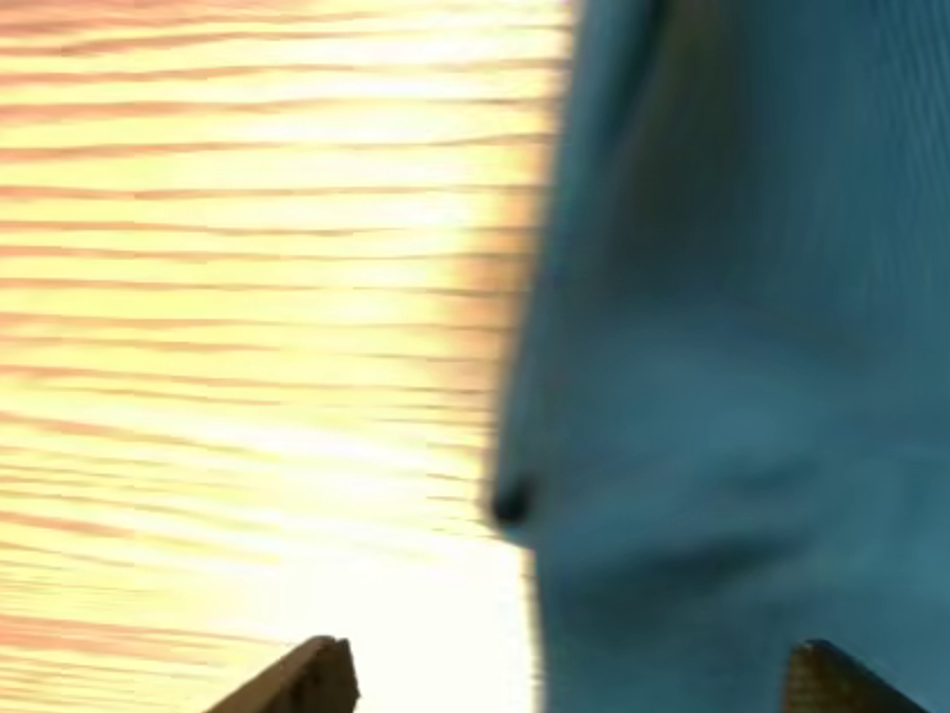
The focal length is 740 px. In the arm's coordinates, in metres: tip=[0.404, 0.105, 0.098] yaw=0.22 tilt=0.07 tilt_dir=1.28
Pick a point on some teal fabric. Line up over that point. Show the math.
Teal fabric: at (903, 424)
Spot straight below the gripper: (553, 399)
Error right in the picture ≈ 0.090 m
Error up in the picture ≈ -0.006 m
Picture right, in the arm's axes = (cos(yaw), sin(yaw)) = (cos(0.22), sin(0.22)) = (0.976, 0.218)
Picture up, in the arm's axes = (-sin(yaw), cos(yaw)) = (-0.218, 0.976)
Move = error right * picture right + error up * picture up = 0.090 * (0.976, 0.218) + (-0.006) * (-0.218, 0.976) = (0.089, 0.014) m
Goal = tip + move = (0.404, 0.105) + (0.089, 0.014) = (0.493, 0.119) m
Length of the move = sqrt(0.089^2 + 0.014^2) = 0.090 m
Already lined up (within 0.02 m)? 0.090 >= 0.02, so no
